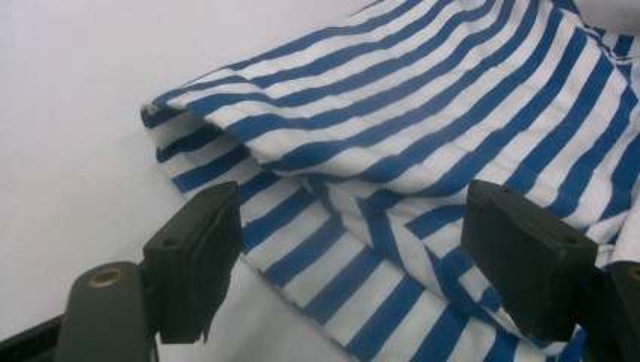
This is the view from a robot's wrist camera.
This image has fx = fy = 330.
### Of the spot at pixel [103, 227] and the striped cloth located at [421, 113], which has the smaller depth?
The spot at pixel [103, 227]

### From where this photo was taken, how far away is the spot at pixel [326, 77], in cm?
19.1 cm

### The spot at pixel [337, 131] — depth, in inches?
6.5 in

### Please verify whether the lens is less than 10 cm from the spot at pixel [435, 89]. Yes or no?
No

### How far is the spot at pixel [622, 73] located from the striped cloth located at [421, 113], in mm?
150 mm

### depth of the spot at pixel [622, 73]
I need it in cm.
21.4 cm

